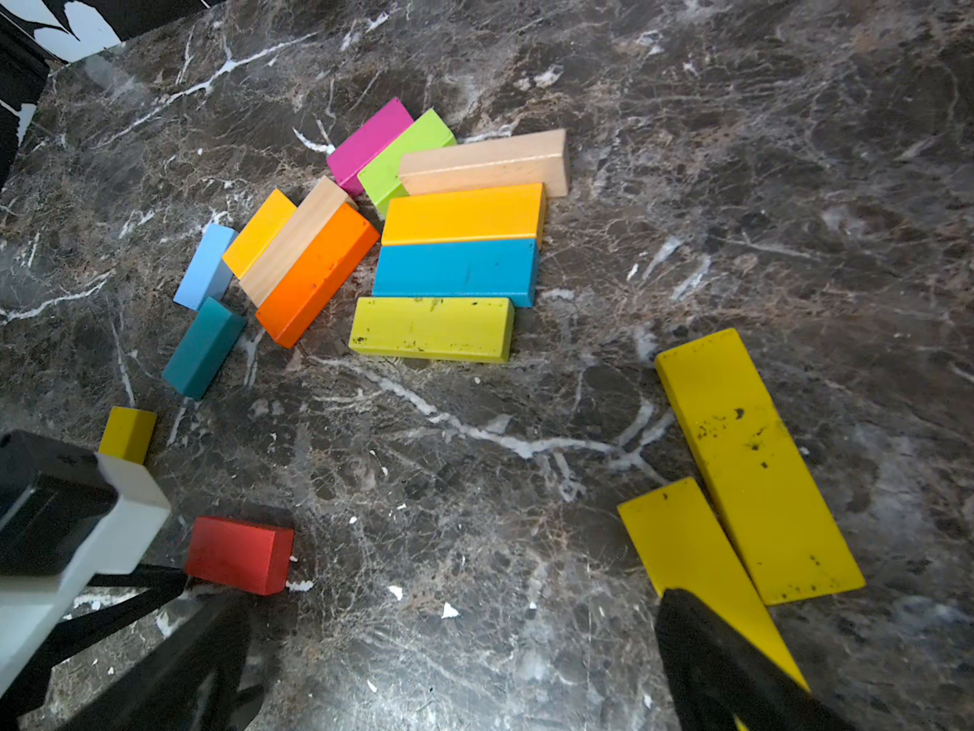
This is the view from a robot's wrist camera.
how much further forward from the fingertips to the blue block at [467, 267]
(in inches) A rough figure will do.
6

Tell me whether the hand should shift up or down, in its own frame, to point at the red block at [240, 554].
down

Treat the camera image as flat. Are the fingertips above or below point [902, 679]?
Above.

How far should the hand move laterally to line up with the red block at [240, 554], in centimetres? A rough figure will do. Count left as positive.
+11

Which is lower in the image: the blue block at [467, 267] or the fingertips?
The fingertips.

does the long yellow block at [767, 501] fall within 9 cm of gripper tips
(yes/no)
No.

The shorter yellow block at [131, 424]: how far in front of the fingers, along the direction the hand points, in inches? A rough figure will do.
7

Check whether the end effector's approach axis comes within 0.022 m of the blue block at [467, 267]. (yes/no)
No.

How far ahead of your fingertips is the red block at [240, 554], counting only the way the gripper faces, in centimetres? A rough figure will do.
9

